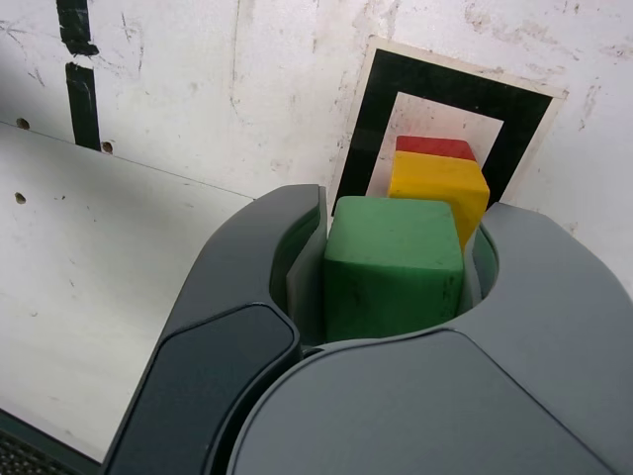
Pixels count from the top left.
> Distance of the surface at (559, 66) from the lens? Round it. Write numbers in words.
nineteen centimetres
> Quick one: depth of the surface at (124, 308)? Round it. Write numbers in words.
thirty-five centimetres
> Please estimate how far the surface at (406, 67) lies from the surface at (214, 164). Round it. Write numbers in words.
fourteen centimetres
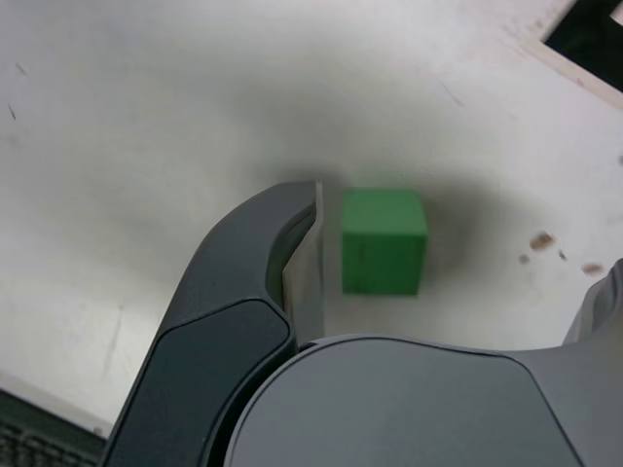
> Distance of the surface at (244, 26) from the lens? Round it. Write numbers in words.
sixteen centimetres
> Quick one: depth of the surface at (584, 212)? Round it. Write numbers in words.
twenty centimetres
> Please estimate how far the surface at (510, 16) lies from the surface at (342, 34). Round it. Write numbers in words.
seven centimetres
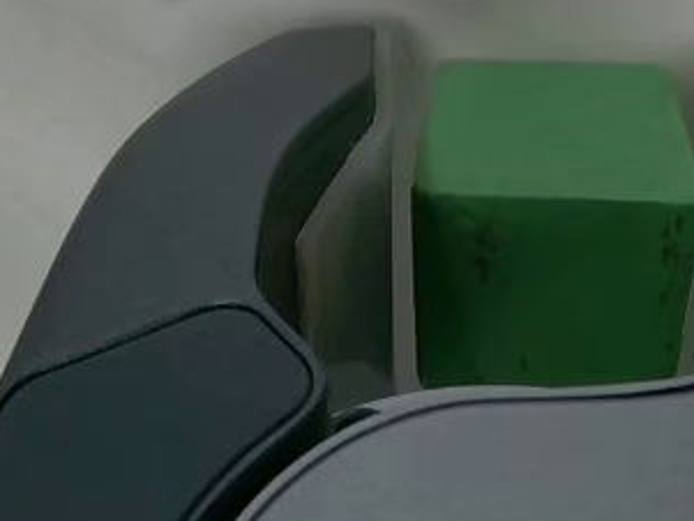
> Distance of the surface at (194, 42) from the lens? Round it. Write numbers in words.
fifteen centimetres
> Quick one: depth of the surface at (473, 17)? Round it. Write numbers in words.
fourteen centimetres
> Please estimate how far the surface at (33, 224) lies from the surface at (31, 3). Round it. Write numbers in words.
five centimetres
